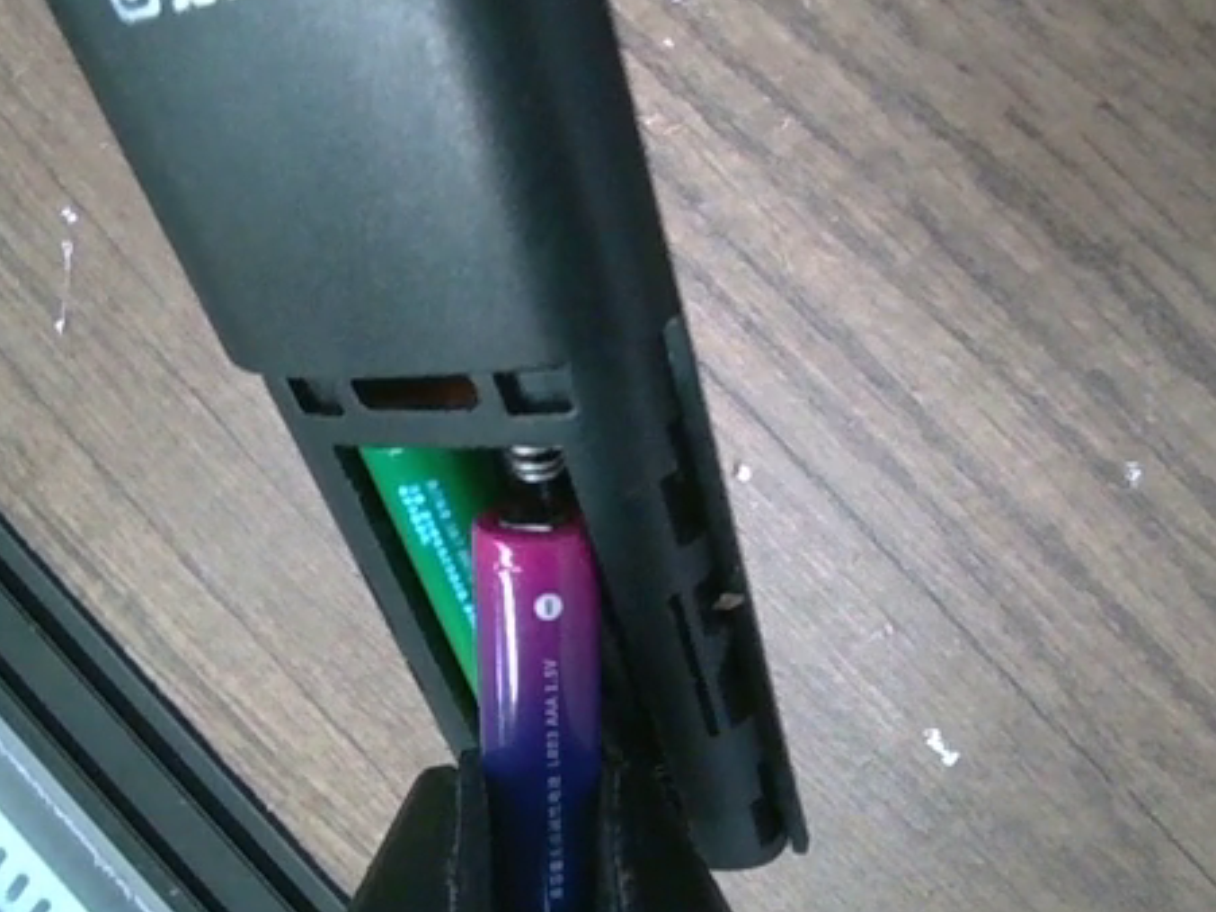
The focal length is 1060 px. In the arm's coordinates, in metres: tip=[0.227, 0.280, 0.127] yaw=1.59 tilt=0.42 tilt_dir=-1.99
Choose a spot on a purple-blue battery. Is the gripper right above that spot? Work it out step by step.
Purple-blue battery: pixel (540, 670)
Where the gripper would land: (591, 827)
Gap right in the image ~ -0.001 m
Gap up in the image ~ 0.020 m
Image right, in the arm's axes = (cos(yaw), sin(yaw)) = (cos(1.59), sin(1.59)) = (-0.019, 1.000)
Image up, in the arm's axes = (-sin(yaw), cos(yaw)) = (-1.000, -0.019)
Move = gap right * image right + gap up * image up = -0.001 * (-0.019, 1.000) + 0.020 * (-1.000, -0.019) = (-0.020, -0.001) m
Goal = tip + move = (0.227, 0.280) + (-0.020, -0.001) = (0.207, 0.279) m
Length of the move = sqrt((-0.020)**2 + (-0.001)**2) = 0.02002 m
Lined up (within 0.02 m)? 0.02002 >= 0.02, so no
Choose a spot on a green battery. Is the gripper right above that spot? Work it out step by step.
Green battery: pixel (438, 489)
Where the gripper would land: (591, 827)
Gap right in the image ~ -0.011 m
Gap up in the image ~ 0.032 m
Image right, in the arm's axes = (cos(yaw), sin(yaw)) = (cos(1.59), sin(1.59)) = (-0.019, 1.000)
Image up, in the arm's axes = (-sin(yaw), cos(yaw)) = (-1.000, -0.019)
Move = gap right * image right + gap up * image up = -0.011 * (-0.019, 1.000) + 0.032 * (-1.000, -0.019) = (-0.032, -0.012) m
Goal = tip + move = (0.227, 0.280) + (-0.032, -0.012) = (0.195, 0.268) m
Length of the move = sqrt((-0.032)**2 + (-0.012)**2) = 0.034 m
Lined up (within 0.02 m)? 0.034 >= 0.02, so no
